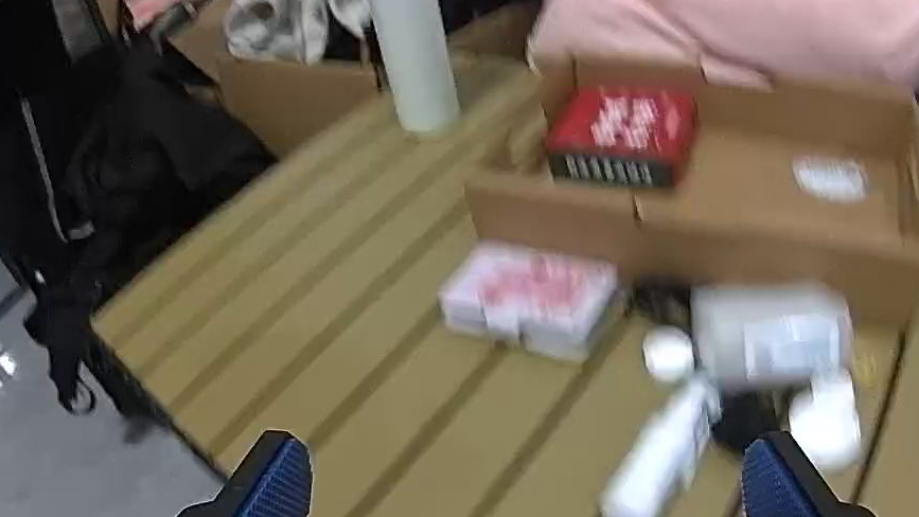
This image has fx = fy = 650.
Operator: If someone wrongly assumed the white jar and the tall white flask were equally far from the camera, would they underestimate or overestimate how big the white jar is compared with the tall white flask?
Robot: overestimate
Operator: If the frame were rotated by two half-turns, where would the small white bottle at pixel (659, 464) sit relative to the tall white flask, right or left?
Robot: right
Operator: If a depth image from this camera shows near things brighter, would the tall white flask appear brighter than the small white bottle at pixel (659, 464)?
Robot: no
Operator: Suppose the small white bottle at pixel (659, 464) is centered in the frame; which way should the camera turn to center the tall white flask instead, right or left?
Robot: left
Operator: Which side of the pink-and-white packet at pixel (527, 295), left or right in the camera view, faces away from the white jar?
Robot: left
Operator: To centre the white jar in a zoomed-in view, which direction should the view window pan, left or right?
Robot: right
